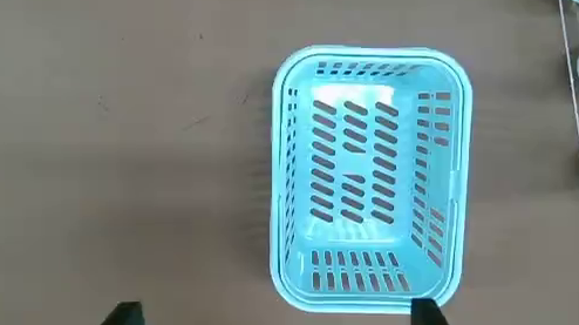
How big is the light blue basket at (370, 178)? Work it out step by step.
Real span: about 27.0 cm
Edge pixels: (367, 312), (373, 48)
Span in pixels = sqrt((373 - 367)^2 + (312 - 48)^2) = 264 px
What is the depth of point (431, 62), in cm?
44.9
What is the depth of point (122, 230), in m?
0.614
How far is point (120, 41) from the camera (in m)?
0.594
